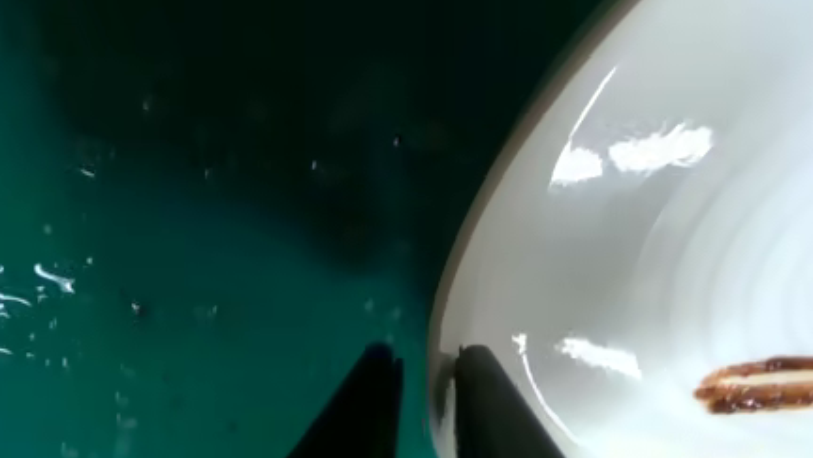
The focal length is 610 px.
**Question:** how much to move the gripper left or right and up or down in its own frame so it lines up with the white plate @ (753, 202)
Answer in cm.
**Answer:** The sideways and vertical offset from the gripper's axis to the white plate @ (753, 202) is 5.4 cm to the right and 2.1 cm up.

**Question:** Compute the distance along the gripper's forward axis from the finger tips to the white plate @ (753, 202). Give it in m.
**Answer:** 0.016 m ahead.

